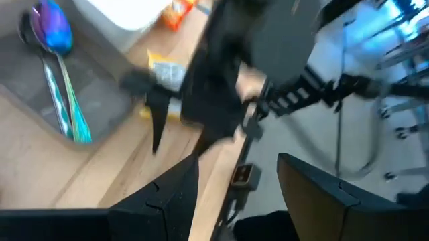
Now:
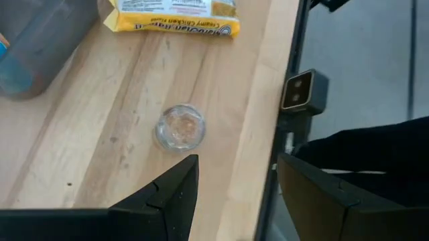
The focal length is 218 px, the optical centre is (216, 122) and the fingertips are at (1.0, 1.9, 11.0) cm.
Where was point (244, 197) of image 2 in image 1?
out of view
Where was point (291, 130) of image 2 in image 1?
[234, 199]
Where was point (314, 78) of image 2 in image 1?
[253, 170]
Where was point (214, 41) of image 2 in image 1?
[197, 131]
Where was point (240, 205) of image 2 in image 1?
out of view
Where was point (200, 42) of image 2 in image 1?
[189, 130]
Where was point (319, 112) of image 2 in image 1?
[253, 190]
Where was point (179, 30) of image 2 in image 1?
[178, 122]
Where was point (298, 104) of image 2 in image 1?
[241, 182]
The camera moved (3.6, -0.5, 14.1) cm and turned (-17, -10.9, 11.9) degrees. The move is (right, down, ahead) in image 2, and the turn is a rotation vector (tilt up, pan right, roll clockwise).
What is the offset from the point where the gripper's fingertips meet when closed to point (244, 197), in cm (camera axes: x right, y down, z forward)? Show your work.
In image 1: out of view, so can't triangulate
Estimated depth ≈ 24.3 cm
Right of the camera = (x - centre x) · depth / focal length = (244 - 216) · 24.3 / 218 = 3.1 cm
Down from the camera = (y - centre y) · depth / focal length = (197 - 122) · 24.3 / 218 = 8.4 cm
Offset = (right, down, depth) - fingertips = (3.1, 8.4, 24.3) - (1.0, 1.9, 11.0) = (2.1, 6.5, 13.3) cm
Would closing now pinch that exact spot? no
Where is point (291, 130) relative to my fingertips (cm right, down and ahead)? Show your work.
In image 1: (234, 199)
Lens distortion: small
Corrected for the turn = (234, 199) rotated by (17, 10.9, -11.9) degrees = (284, 124)
Shift in x = 284 - 291 = -7 px, too small to triangulate
Estimated depth ≈ 26.8 cm
Right of the camera = (x - centre x) · depth / focal length = (291 - 216) · 26.8 / 218 = 9.2 cm
Down from the camera = (y - centre y) · depth / focal length = (130 - 122) · 26.8 / 218 = 1.0 cm
Offset = (right, down, depth) - fingertips = (9.2, 1.0, 26.8) - (1.0, 1.9, 11.0) = (8.2, -0.9, 15.8) cm
Would closing now pinch that exact spot? no
